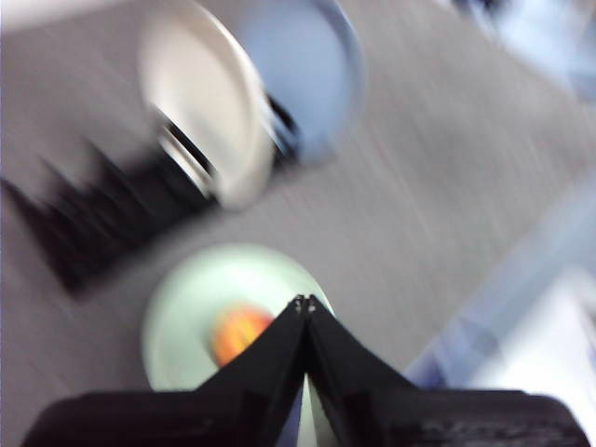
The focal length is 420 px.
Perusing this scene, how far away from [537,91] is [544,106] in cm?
4.2

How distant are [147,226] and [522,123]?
65.8 centimetres

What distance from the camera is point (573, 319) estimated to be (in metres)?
0.55

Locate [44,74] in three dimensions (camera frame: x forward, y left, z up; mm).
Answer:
(659, 405, 233)

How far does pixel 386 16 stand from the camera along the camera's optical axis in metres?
0.88

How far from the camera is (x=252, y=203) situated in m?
0.57

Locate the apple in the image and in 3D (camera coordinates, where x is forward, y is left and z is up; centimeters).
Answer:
(237,331), at (44.2, 7.1, -11.2)

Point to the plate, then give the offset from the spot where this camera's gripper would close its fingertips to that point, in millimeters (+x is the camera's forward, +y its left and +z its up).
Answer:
[185, 306], offset (331, 130, -64)

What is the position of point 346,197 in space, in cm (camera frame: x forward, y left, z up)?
(60.6, -6.0, 3.7)

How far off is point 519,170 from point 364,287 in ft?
1.18

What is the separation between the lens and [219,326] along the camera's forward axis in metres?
0.47

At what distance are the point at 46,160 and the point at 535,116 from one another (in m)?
0.80

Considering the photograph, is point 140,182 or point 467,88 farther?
point 467,88

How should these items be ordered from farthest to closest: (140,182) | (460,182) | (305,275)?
(460,182), (140,182), (305,275)

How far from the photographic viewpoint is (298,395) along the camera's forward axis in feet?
0.37

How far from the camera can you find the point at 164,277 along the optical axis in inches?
19.54

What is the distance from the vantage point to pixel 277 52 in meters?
0.60

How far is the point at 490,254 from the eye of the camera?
588 millimetres

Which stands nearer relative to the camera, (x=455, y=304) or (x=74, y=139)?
(x=455, y=304)
